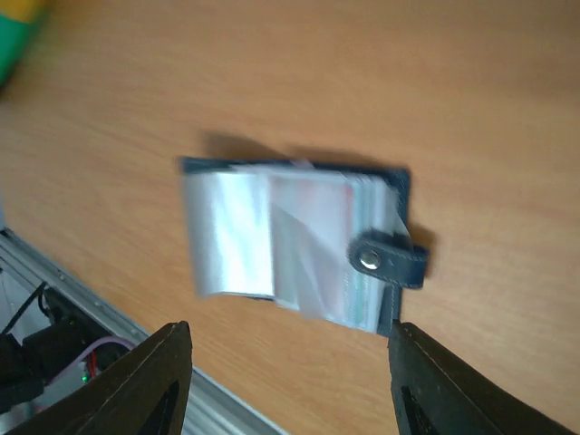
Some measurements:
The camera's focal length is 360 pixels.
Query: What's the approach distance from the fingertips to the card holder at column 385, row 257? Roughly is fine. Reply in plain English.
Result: 4 inches ahead.
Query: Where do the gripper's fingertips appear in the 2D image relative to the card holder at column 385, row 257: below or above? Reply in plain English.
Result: The gripper's fingertips appear below the card holder at column 385, row 257 in the 2D image.
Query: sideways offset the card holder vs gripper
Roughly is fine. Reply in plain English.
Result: Looks like 2 inches right.
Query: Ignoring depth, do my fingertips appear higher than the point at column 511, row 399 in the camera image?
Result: Yes.
